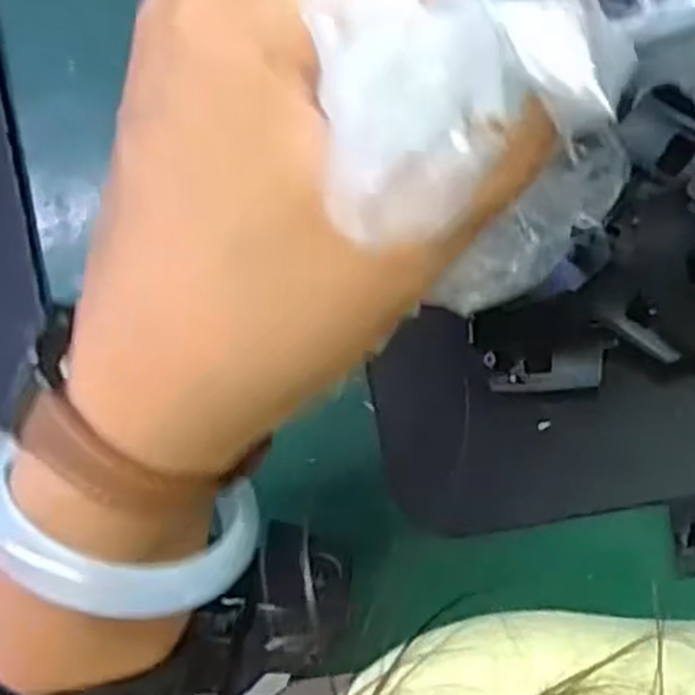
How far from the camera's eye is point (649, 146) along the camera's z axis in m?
0.28

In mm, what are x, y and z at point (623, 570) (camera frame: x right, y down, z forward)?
(100, 80, 303)

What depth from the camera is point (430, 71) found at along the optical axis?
126 millimetres

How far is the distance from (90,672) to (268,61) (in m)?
0.17

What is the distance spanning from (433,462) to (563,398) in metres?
0.06

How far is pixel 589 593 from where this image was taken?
1.012ft

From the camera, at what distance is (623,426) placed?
0.993 feet

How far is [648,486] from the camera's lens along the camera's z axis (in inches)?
11.79

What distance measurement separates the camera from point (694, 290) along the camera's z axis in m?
0.27

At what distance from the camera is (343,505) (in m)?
0.34

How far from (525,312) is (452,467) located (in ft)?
0.23

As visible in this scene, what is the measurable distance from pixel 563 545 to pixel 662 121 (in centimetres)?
15.6

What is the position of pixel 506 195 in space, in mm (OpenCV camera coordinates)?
(31, -29, 165)

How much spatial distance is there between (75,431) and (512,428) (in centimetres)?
18.0

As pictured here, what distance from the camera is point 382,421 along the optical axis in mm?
331

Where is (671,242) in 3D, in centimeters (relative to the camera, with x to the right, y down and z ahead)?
(10.6, -3.4, 27.2)

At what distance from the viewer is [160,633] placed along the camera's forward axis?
246 mm
